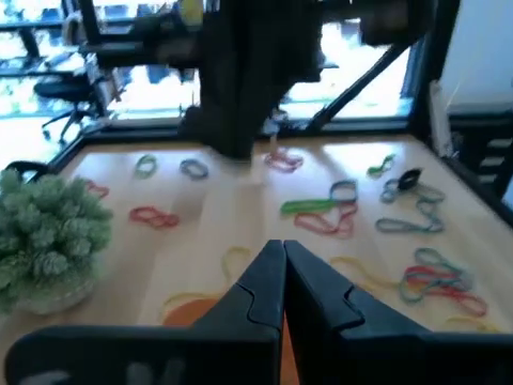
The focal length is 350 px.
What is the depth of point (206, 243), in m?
0.461
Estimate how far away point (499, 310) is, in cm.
34.9
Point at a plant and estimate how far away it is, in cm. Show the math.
Pixel: (25, 239)
Edge pixels: (11, 308), (27, 184)
Span in pixels = √((27 − 11)² + (308 − 184)²) = 125 px
Physical span ≈ 11.6 cm
Depth = focal length × physical span / span in pixels = 350 × 11.6 / 125 = 32.5 cm
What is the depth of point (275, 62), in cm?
19.8
